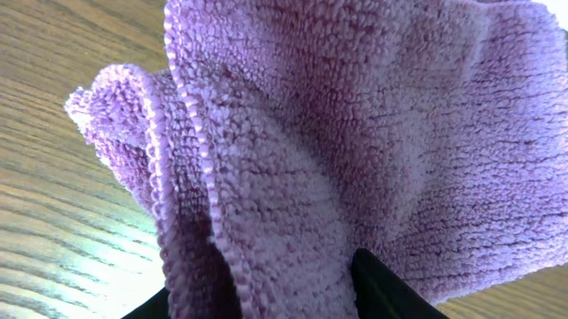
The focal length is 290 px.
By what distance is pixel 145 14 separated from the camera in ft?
0.63

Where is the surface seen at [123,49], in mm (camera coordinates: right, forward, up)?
(-107, 189, 73)

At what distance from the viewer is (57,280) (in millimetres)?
183

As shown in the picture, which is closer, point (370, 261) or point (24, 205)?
point (370, 261)

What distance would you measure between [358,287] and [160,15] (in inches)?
8.00

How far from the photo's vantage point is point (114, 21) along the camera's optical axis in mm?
187

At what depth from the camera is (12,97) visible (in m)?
0.18

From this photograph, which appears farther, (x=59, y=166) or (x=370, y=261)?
(x=59, y=166)

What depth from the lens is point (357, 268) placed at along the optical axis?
8.2 centimetres

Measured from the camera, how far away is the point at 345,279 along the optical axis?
80 millimetres

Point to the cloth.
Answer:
(356,133)

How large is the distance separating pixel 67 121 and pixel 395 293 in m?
0.21

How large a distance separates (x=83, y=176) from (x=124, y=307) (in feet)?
0.30

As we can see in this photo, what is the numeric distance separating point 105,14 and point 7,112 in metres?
0.09

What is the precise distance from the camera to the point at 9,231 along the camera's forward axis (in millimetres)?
179

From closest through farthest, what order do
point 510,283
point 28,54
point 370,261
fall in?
1. point 370,261
2. point 28,54
3. point 510,283

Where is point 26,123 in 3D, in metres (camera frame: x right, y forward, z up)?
(-0.163, 0.179, 0.023)

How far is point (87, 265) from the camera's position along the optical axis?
18.6cm
